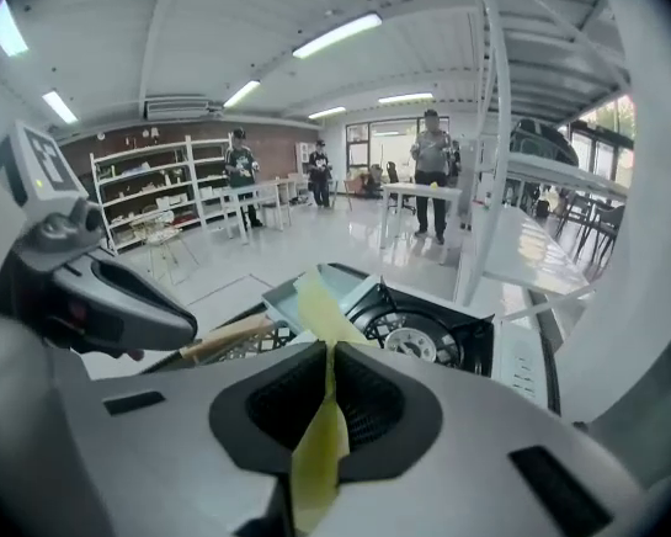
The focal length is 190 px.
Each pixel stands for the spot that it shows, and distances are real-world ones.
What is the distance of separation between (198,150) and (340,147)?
3794mm

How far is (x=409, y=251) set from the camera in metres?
2.147

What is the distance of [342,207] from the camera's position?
4.249m

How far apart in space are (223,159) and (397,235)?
410.4cm

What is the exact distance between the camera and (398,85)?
8.414 ft

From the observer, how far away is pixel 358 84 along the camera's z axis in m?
2.866

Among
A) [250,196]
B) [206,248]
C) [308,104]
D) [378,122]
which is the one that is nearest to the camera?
[206,248]

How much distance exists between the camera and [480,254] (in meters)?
0.546

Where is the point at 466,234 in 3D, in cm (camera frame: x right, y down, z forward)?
(183.3, -44.5, 225.0)

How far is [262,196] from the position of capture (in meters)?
2.747

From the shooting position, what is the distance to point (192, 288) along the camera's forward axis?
157.7 cm

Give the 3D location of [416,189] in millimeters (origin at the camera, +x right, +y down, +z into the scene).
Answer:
(849, -813, 1719)

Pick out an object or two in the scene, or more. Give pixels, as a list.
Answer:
- yellow cloth (319,461)

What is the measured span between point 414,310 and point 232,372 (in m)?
0.269

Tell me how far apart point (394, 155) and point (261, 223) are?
3.842m

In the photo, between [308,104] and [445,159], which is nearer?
[445,159]

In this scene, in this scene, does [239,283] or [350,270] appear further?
[239,283]

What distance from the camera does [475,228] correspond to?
101.9 centimetres
